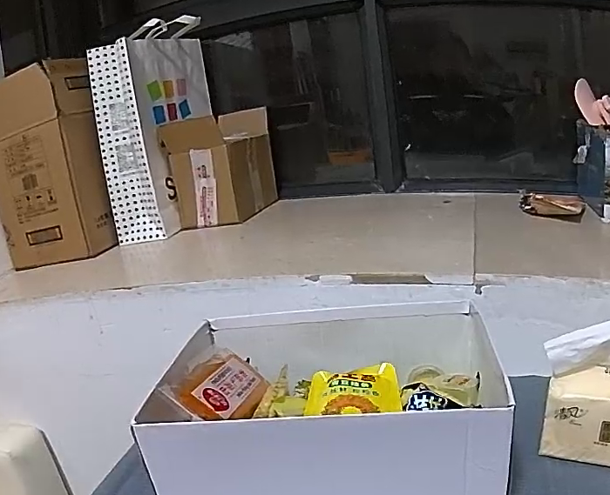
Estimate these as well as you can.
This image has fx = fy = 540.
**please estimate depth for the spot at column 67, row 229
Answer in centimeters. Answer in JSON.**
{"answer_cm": 95.8}

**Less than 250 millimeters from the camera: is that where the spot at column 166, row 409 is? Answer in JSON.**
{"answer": false}

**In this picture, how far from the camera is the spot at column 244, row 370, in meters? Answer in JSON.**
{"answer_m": 0.505}

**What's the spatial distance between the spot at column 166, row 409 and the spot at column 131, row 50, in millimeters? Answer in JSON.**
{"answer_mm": 731}

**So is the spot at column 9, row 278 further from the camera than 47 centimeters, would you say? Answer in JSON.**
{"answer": true}

